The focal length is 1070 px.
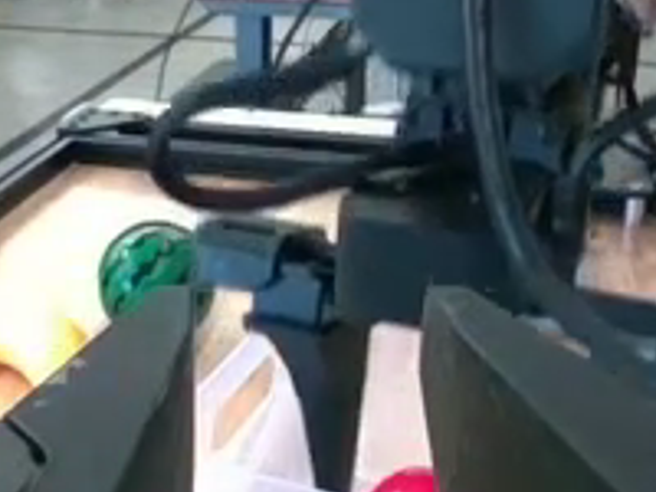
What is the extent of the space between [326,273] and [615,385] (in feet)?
0.817

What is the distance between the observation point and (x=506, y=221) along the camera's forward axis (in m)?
0.265

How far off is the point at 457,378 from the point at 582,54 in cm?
18.5

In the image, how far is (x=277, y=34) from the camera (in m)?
1.915

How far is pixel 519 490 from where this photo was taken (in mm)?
84

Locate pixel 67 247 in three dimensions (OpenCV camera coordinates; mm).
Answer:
(-166, 1, 665)

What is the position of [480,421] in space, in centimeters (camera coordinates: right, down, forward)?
(1.2, 1.4, 9.2)

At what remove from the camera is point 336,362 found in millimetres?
351

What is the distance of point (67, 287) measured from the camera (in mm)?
615

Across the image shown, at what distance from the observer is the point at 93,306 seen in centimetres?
59.3

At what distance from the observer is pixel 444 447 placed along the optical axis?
0.101m

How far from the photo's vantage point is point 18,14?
4.714 meters

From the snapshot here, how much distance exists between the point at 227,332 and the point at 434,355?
18.63 inches

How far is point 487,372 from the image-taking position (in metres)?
0.089

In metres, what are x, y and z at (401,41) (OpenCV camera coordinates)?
(0.019, -0.053, 0.274)

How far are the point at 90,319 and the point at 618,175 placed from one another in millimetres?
389

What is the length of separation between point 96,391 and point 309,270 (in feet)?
0.839

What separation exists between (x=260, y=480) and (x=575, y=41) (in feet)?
0.508
